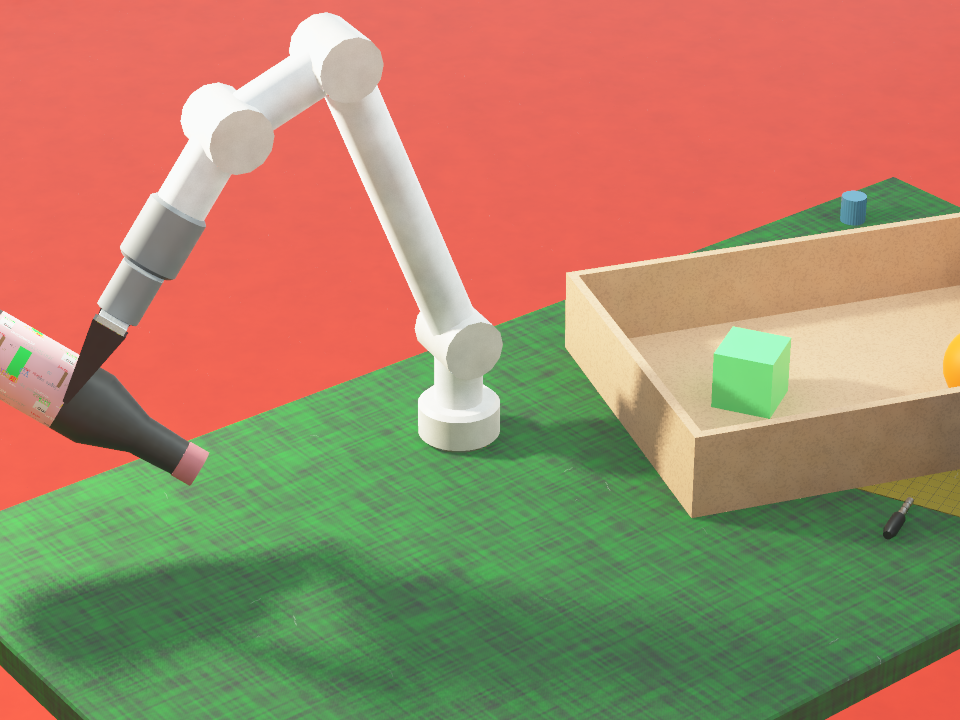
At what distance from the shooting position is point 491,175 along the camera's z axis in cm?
411.6

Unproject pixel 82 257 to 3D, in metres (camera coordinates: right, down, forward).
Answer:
(-0.596, -0.154, 3.865)

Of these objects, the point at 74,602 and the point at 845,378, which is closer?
the point at 74,602

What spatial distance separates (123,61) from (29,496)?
1436 mm

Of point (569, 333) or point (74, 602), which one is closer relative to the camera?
point (74, 602)

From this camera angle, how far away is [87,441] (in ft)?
6.479

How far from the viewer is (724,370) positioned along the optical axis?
86.35 inches

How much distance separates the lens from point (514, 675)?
1.883 metres

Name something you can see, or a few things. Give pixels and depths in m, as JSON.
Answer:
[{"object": "plug", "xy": [897, 520], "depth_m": 2.045}, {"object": "cube", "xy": [751, 372], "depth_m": 2.184}]

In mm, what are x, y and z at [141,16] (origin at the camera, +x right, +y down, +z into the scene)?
(-620, -629, 4718)

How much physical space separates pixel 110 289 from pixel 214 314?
5.801 feet

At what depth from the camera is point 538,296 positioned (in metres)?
3.753

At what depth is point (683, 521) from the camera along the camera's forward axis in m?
2.064

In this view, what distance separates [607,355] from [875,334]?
0.278 metres

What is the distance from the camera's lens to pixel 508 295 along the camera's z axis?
3756mm

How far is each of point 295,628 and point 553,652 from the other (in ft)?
0.642

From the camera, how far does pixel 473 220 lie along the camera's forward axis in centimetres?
397.3

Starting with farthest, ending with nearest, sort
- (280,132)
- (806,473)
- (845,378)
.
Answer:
(280,132) → (845,378) → (806,473)
